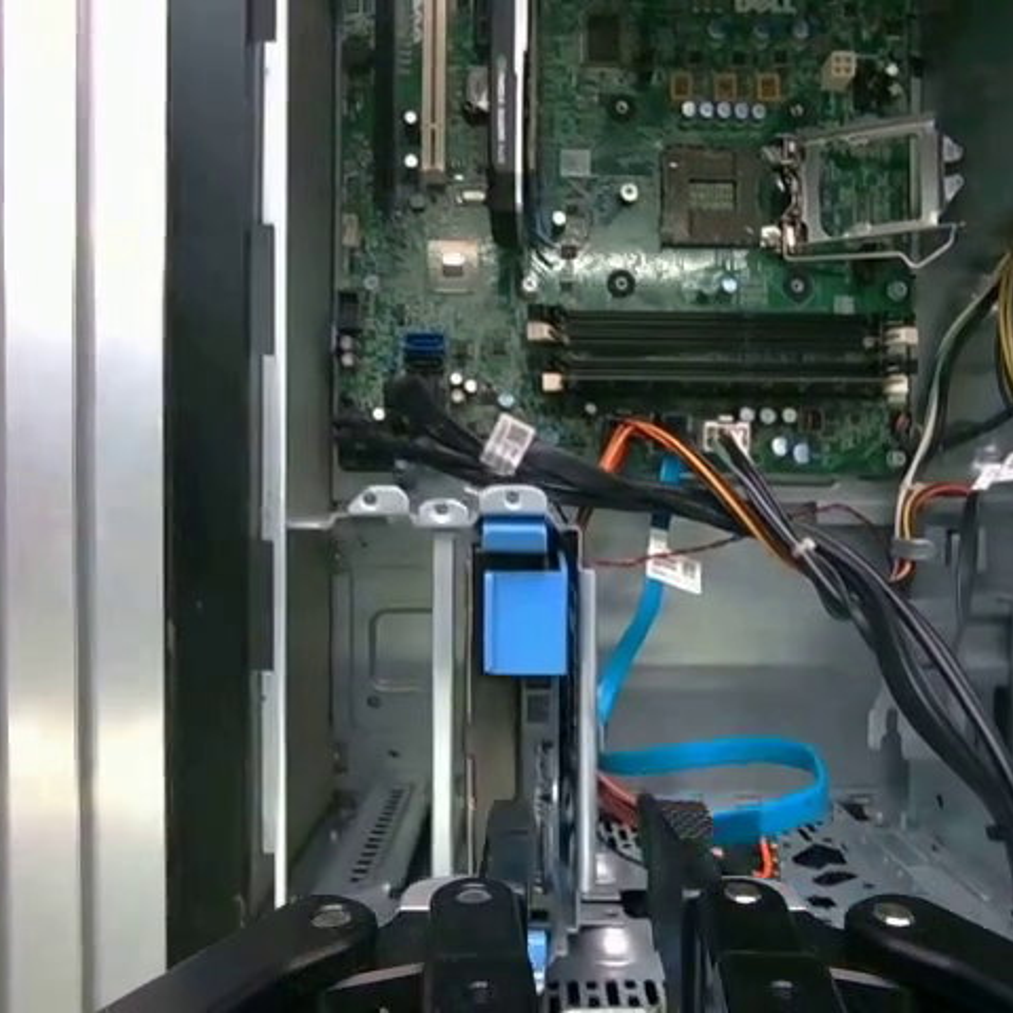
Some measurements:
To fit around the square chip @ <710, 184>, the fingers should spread 4.0 cm.
